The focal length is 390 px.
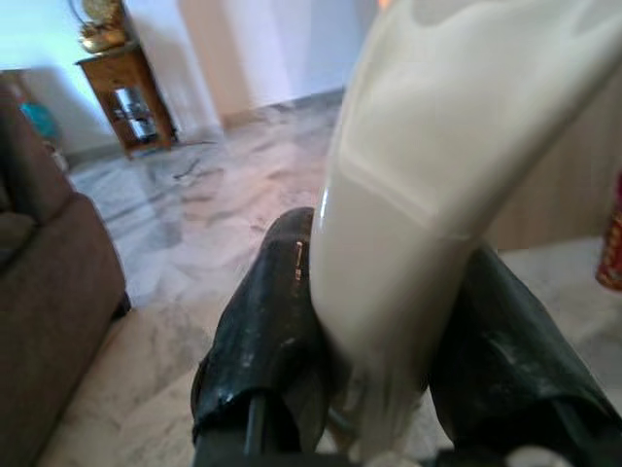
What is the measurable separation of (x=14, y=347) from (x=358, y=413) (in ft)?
3.56

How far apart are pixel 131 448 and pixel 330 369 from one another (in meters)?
1.15

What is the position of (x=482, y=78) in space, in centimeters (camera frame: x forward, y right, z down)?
(6.8, 3.0, -2.6)

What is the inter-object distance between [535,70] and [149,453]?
1148mm

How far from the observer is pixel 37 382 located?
0.93m

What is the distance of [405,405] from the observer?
70 mm

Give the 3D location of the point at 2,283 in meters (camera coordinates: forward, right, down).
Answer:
(0.887, -0.699, 0.124)

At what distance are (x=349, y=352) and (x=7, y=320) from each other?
108.3cm

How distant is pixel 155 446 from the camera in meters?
0.97

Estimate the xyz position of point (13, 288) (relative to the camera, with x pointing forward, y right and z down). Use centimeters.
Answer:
(90.3, -68.7, 13.8)

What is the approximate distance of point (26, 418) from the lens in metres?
0.89

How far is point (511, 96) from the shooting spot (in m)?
0.07

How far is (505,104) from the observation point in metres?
0.07

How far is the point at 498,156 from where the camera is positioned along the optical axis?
0.223 ft

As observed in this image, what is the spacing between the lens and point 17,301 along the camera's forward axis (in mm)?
907

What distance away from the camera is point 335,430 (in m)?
0.07

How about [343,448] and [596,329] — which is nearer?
[343,448]
